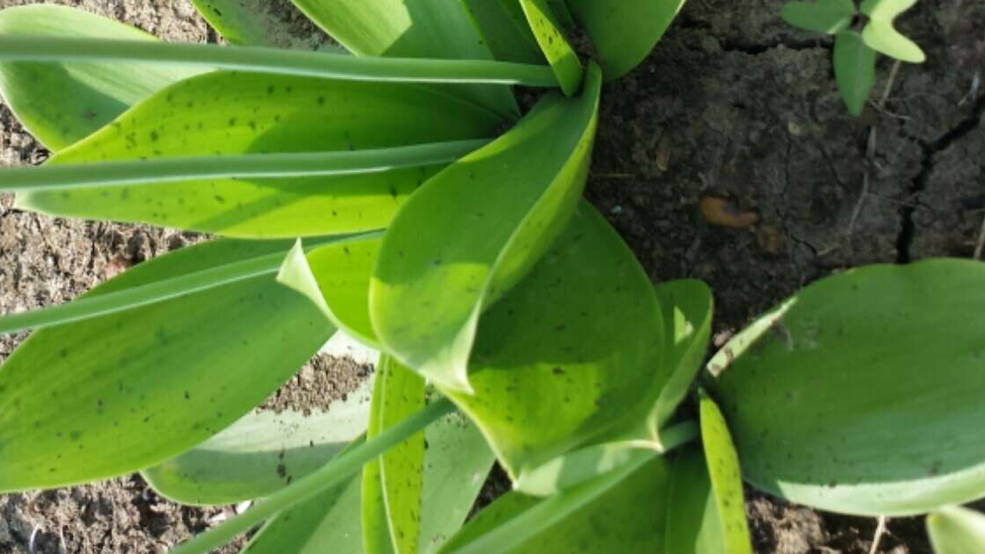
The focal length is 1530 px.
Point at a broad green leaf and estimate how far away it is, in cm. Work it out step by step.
Pixel: (267, 133)
Opposite edges: (17, 202), (496, 126)
Span in the image = sqrt((496 - 17)**2 + (202 - 126)**2) = 485 px
Physical span ~ 15.7 cm
Distance from the camera = focal length * physical span / span in the image = 1530 * 15.7 / 485 = 49.5 cm
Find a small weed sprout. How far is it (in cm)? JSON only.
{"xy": [849, 38], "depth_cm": 49.3}
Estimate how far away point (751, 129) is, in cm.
53.5
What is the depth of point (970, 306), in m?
0.451
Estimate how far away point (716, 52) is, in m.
0.540
